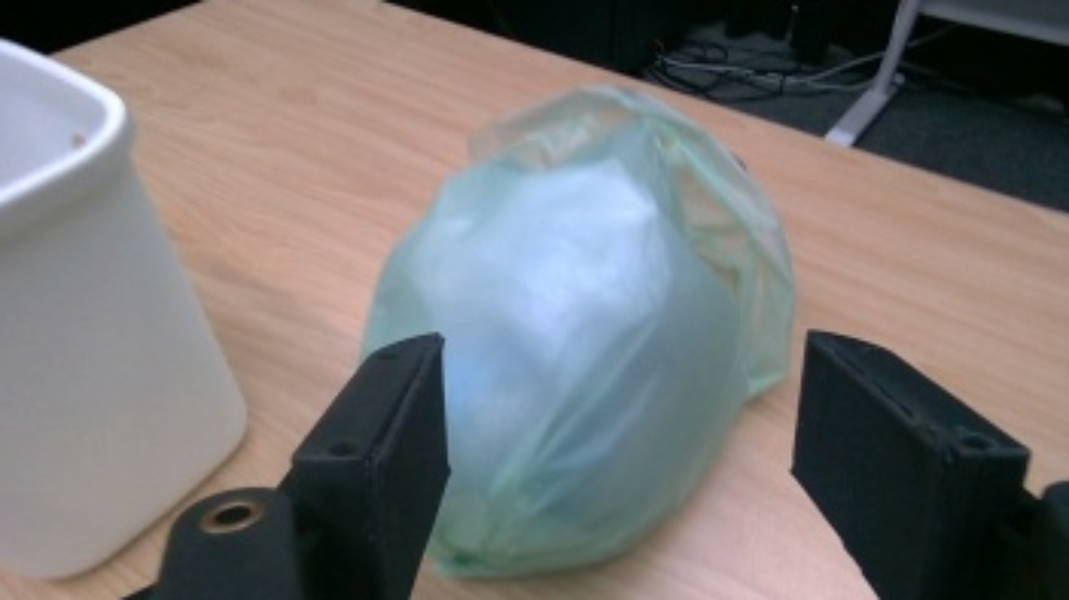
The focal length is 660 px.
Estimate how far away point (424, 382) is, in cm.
8.8
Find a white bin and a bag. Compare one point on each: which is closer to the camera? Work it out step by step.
White bin: pixel (80, 406), depth ≈ 22.3 cm
Bag: pixel (571, 397), depth ≈ 18.5 cm
Compare the depths: 18.5 < 22.3
Closer: bag
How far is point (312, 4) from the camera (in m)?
0.660
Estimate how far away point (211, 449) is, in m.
0.284
